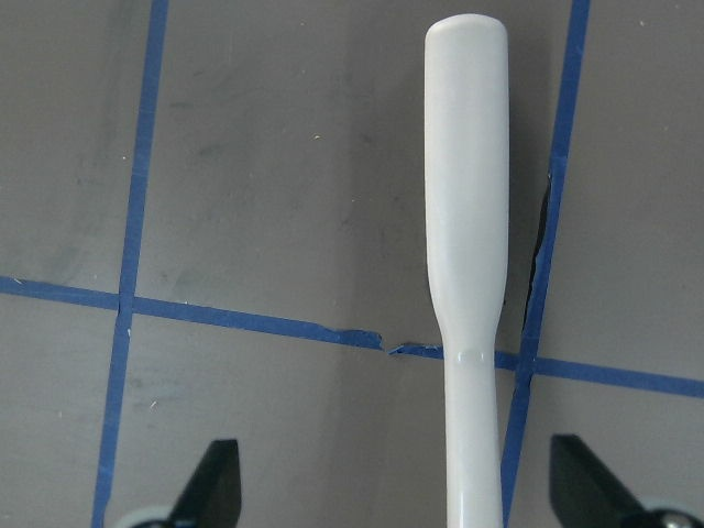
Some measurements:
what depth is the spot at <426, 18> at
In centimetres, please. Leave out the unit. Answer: 28.4
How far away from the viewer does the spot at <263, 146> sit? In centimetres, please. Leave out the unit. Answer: 29.4
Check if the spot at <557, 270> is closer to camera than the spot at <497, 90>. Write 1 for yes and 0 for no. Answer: 0
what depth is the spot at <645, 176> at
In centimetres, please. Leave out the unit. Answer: 28.3
